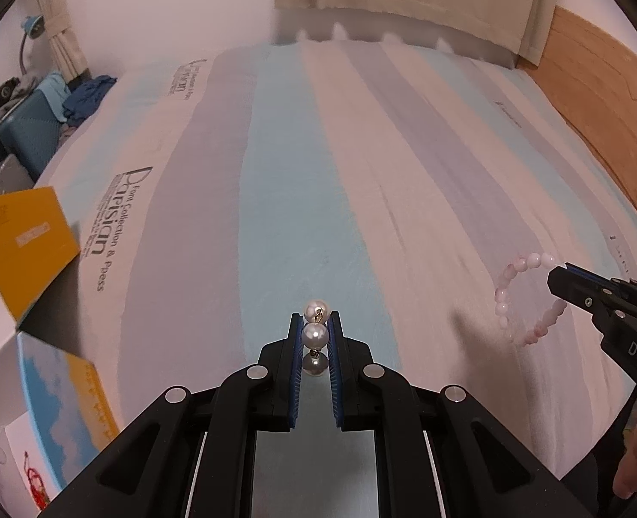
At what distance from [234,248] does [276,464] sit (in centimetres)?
23.4

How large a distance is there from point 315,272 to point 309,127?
30.8cm

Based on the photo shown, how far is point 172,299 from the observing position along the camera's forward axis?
10.09 inches

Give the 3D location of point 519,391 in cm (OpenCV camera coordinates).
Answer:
(22.9, 14.9, 20.5)

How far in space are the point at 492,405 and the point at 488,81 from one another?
109.1 cm

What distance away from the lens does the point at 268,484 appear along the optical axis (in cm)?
16.6

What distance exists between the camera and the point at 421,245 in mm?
302

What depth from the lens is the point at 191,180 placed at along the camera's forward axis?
1.201ft

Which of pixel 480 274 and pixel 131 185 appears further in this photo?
pixel 131 185

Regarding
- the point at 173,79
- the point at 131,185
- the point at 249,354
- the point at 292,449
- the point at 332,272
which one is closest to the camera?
the point at 292,449

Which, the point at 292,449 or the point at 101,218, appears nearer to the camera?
the point at 292,449

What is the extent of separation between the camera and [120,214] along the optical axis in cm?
33.0

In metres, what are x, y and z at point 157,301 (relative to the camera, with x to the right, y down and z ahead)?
(-0.181, 0.047, 0.253)

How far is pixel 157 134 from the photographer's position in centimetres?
46.1

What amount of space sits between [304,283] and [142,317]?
0.618ft

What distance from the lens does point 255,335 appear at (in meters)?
0.240

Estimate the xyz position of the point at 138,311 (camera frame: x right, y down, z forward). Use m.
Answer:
(-0.204, 0.059, 0.244)

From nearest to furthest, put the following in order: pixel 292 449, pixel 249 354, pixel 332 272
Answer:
pixel 292 449
pixel 249 354
pixel 332 272

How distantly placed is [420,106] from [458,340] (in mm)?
555

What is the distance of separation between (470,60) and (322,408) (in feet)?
4.378

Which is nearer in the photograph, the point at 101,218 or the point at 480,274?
the point at 480,274

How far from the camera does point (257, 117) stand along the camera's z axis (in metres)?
0.473

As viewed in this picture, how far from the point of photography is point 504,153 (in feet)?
1.475
